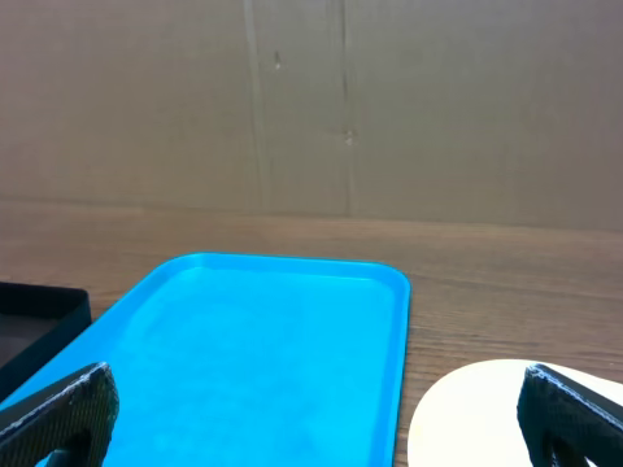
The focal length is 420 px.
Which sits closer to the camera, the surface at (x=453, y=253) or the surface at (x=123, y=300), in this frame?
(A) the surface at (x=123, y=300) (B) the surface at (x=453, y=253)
A

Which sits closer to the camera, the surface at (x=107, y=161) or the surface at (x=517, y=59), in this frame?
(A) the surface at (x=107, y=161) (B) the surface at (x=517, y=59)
B

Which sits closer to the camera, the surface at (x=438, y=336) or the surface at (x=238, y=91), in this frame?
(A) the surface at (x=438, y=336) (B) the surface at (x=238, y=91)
A

